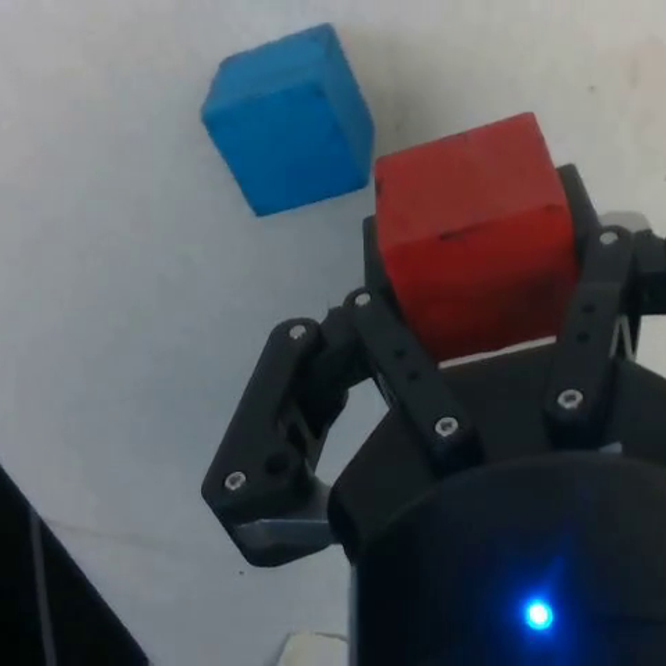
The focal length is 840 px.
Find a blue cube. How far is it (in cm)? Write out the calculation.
Location: (286, 117)
Edge pixels: (261, 46), (315, 200)
Size in pixels = sqrt((315 - 261)^2 + (200 - 46)^2) = 163 px
Actual size ≈ 6.6 cm
Depth = focal length * actual size / size in pixels = 840 * 6.6 / 163 = 34.0 cm
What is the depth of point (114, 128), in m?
0.380
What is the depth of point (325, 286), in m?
0.434
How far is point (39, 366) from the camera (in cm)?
48.8
